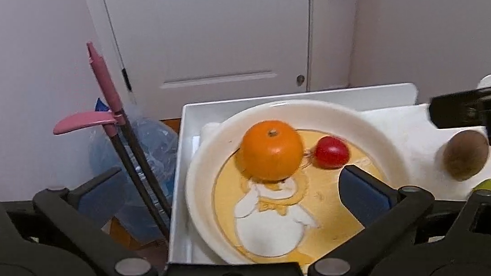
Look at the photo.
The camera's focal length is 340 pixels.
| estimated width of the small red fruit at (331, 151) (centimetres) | 3.6 |
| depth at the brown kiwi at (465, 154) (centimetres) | 27.5 |
